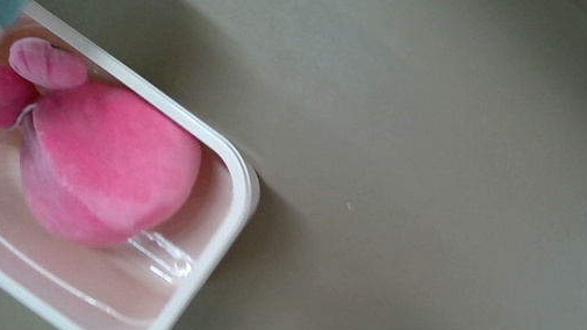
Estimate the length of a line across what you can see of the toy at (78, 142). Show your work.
Real size ≈ 14.9 cm
Edge pixels: (30, 208), (119, 87)
Apparent size = √((119 − 30)² + (208 − 87)²) = 150 px
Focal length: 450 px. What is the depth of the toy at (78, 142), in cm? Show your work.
Depth = focal length × real size ÷ apparent size = 450 × 14.9 ÷ 150 = 44.7 cm
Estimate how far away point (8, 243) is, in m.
0.470
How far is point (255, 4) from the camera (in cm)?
53.3
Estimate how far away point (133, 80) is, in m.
0.412
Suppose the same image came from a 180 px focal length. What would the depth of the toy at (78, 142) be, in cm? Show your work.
Depth = focal length × real size ÷ apparent size = 180 × 14.9 ÷ 150 = 17.9 cm
